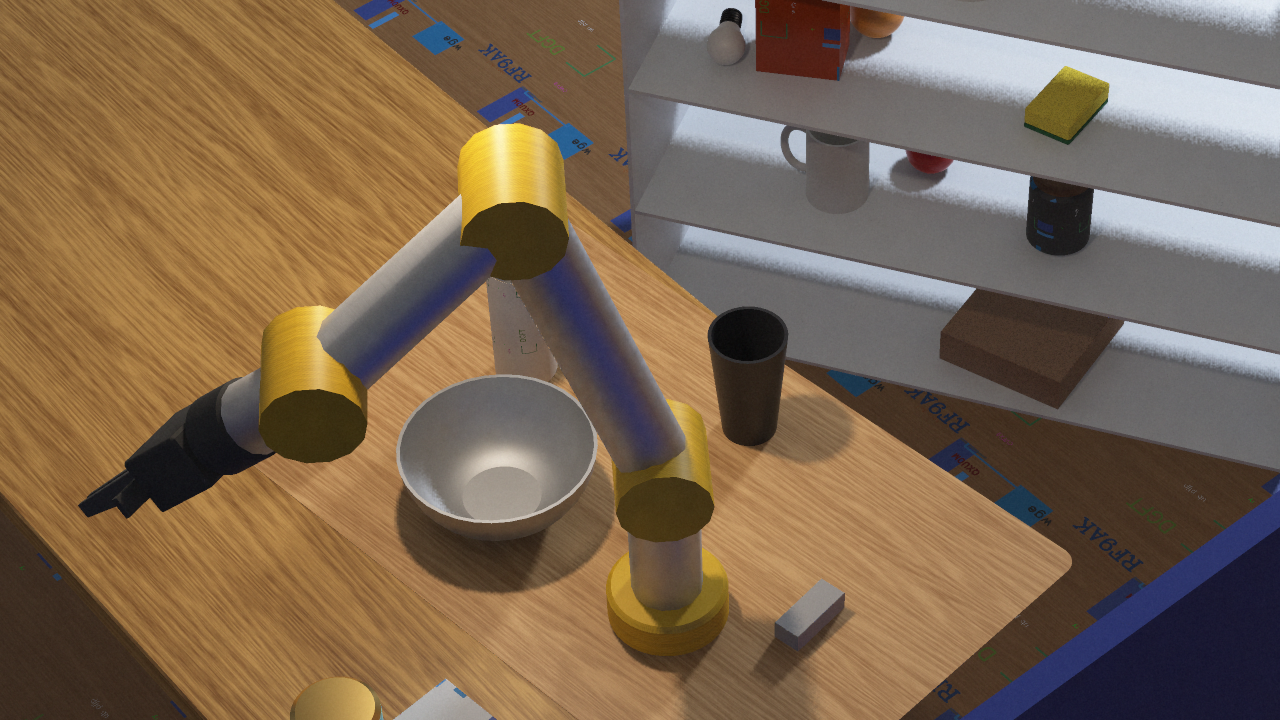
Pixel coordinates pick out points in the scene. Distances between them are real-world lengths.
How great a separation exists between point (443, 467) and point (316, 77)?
21.16 inches

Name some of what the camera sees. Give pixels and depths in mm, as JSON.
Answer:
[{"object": "block", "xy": [809, 614], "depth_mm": 2333}, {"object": "cup", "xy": [748, 372], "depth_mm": 2408}]

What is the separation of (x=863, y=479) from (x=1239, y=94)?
115.2 centimetres

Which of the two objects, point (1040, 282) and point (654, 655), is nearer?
point (654, 655)

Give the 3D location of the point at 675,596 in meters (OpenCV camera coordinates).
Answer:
(0.027, 0.182, 2.308)

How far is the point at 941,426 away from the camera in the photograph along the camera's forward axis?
11.802 feet

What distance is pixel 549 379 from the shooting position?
2.538 metres

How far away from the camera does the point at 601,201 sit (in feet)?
12.791

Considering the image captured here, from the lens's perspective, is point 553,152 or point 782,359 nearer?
point 553,152

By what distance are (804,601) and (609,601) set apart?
0.501ft

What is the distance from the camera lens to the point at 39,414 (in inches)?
100.05

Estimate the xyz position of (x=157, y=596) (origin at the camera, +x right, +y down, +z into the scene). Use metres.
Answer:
(-0.386, 0.189, 2.395)

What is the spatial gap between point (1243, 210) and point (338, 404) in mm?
1553

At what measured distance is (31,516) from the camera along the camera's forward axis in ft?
8.072

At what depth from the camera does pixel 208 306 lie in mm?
2625

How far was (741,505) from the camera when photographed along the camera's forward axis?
243.8 cm

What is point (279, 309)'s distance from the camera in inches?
103.11
